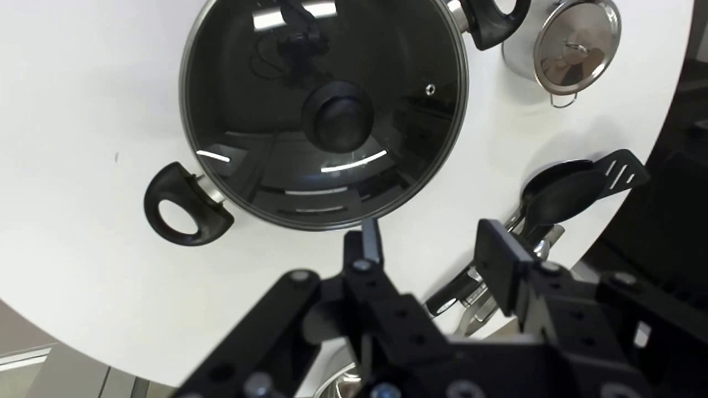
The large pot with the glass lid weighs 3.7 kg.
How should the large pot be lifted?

By both side handles, kept level

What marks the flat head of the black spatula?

Long, narrow slots

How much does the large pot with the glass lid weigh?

The large pot weighs 3.7 kg.

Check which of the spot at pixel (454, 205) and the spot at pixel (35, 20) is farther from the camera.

the spot at pixel (454, 205)

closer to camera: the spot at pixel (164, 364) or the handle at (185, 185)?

the handle at (185, 185)

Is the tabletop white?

Yes, the tabletop is white.

